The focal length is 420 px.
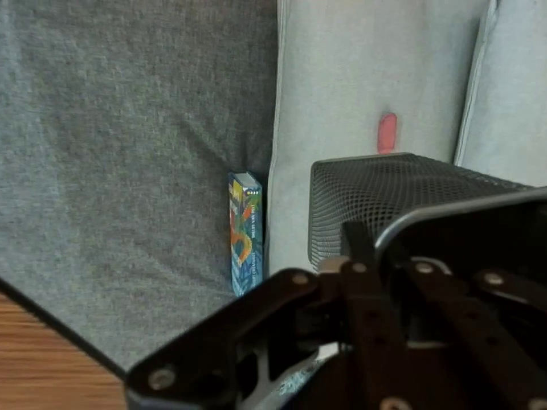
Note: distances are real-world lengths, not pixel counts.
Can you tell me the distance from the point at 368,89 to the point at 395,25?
0.277 feet

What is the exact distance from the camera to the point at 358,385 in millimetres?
76

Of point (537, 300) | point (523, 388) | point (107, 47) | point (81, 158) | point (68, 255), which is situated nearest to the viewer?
point (523, 388)

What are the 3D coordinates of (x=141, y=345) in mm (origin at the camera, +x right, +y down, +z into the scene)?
(-282, 301, 908)

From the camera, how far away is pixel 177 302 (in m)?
0.877

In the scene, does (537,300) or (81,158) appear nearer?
(537,300)

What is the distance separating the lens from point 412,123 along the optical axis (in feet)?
1.915

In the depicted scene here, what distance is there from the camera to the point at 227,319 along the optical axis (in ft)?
0.338

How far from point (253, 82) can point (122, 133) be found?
242 millimetres

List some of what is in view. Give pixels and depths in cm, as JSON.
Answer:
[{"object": "colourful book", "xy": [247, 233], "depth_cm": 70.1}]

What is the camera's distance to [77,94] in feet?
2.257

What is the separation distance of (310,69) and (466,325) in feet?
1.634

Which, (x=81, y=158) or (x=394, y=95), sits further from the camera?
(x=81, y=158)

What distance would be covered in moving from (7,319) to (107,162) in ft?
1.666

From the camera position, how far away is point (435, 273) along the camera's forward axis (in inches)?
4.85

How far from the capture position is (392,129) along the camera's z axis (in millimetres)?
565

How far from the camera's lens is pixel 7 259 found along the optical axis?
80.7 centimetres

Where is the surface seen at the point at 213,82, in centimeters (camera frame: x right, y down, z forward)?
(-9.7, -20.1, 69.2)
